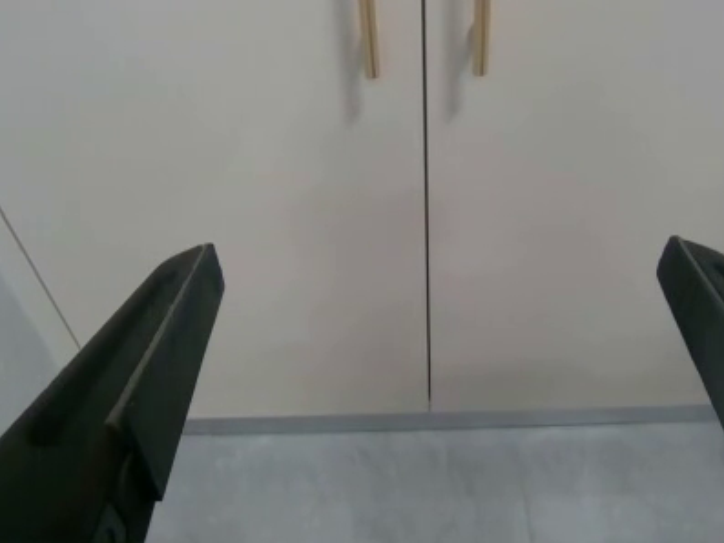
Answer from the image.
The point at (330, 412) is at a depth of 68.4 cm.
The picture puts the point at (70, 235) at a depth of 53.4 cm.
The camera is separated from the point at (325, 483) by 73.7 cm.
The camera sees the point at (693, 399) at a depth of 65.2 cm.
Of the point at (531, 492) and the point at (595, 177), the one farther from the camera is the point at (531, 492).
From where the picture was taken, the point at (573, 119) is about 44.6 cm away.
